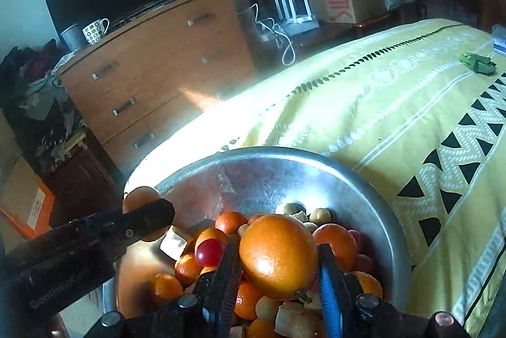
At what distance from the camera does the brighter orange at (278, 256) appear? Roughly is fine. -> About 10 cm.
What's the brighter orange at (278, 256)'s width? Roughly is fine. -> About 3 cm.
